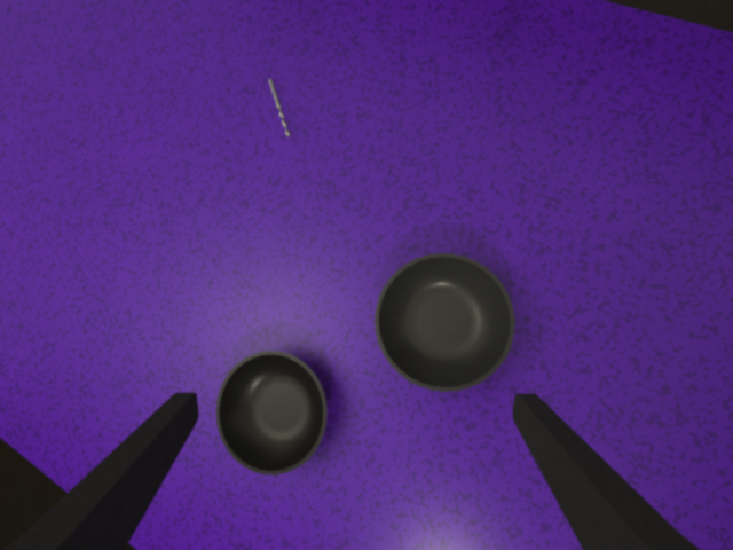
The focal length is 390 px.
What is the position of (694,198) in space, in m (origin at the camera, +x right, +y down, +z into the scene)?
(0.239, -0.055, 0.287)

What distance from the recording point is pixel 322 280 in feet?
1.11

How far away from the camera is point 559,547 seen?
0.901ft

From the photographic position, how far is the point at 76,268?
393 mm

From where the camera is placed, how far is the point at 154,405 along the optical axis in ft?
1.16

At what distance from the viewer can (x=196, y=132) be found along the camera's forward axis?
38.6cm

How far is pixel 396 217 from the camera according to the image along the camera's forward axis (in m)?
0.33

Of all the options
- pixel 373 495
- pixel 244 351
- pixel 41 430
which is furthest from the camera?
pixel 41 430

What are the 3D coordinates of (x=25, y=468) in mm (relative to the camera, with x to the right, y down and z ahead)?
(-552, 313, 638)

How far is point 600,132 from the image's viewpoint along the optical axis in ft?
1.01

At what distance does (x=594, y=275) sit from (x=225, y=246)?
30.9 centimetres

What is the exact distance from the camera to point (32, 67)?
0.44 m

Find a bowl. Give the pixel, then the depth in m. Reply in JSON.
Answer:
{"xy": [444, 322], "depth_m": 0.308}

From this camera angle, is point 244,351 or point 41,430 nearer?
point 244,351

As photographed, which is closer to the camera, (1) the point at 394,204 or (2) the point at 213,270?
(1) the point at 394,204

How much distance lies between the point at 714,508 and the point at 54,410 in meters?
0.54

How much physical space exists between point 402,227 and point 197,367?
0.718ft

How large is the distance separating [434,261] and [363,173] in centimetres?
10.6
